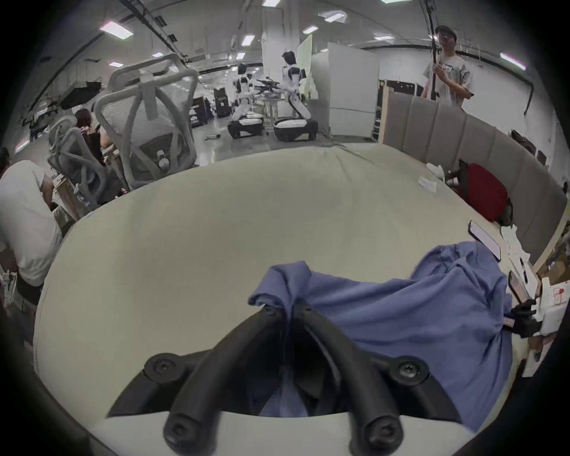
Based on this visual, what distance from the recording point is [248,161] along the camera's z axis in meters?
0.634

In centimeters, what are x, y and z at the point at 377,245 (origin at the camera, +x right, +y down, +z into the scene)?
(18.0, 3.2, 29.8)

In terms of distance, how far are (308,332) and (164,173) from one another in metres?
0.955

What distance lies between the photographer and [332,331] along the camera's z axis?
0.238 ft

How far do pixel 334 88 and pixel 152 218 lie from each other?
3.027 metres

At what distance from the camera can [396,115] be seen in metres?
0.677

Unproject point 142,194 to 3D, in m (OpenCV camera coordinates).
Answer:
(-0.577, -0.139, 0.514)

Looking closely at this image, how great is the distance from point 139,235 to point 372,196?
64.1cm

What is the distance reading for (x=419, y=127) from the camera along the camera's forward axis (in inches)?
22.93

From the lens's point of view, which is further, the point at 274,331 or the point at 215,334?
the point at 215,334

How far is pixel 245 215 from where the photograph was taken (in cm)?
37.6

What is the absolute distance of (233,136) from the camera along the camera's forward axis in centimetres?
286.8

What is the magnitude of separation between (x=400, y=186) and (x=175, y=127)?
102.8 cm

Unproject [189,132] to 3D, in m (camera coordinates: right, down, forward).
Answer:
(-0.552, -0.552, 0.773)

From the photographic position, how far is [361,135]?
2.693 m

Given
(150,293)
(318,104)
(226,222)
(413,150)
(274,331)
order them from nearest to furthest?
(274,331), (150,293), (226,222), (413,150), (318,104)

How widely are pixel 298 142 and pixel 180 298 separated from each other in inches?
106.65

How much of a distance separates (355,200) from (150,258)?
0.506 metres

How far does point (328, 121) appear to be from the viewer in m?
2.495

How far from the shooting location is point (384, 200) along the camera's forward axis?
40.8 centimetres

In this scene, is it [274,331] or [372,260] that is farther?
[372,260]

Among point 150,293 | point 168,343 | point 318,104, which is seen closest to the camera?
point 168,343

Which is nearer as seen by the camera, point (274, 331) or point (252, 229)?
point (274, 331)
